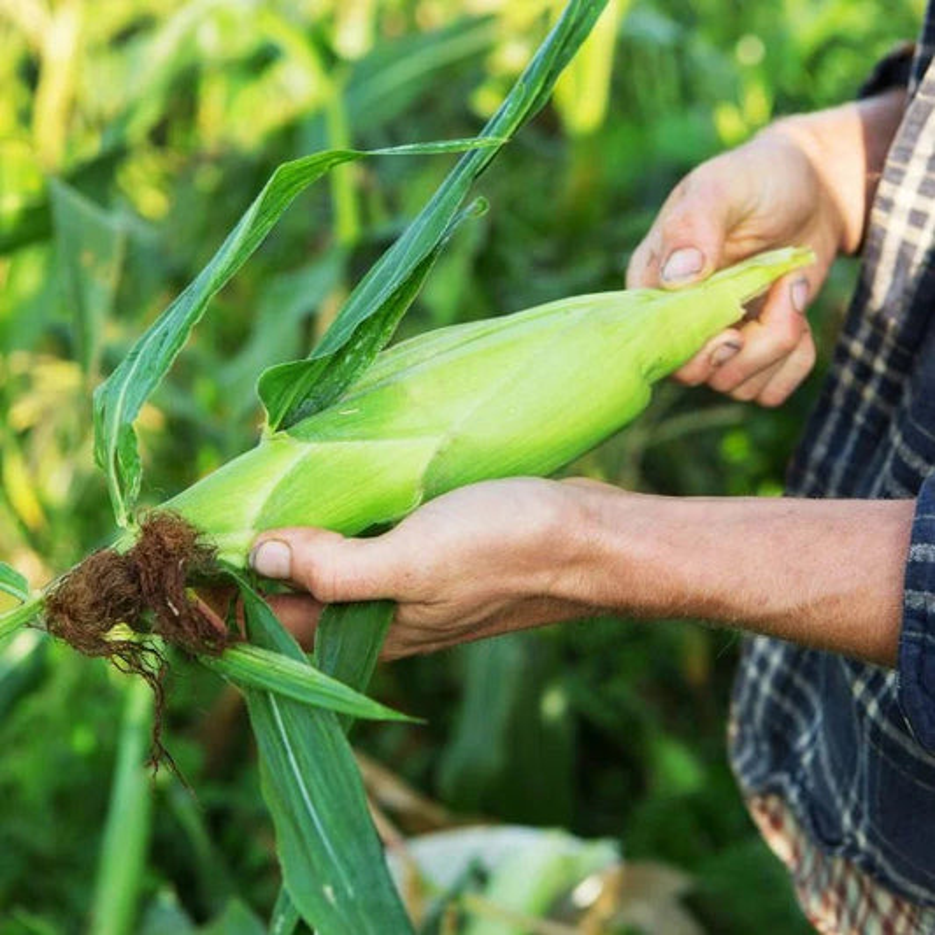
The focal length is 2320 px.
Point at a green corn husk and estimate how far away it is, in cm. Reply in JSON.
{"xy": [472, 406], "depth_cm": 91.6}
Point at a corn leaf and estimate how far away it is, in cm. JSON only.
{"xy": [193, 309], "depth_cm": 88.3}
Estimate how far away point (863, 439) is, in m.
1.04
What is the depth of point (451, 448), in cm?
91.2
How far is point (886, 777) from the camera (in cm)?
94.6
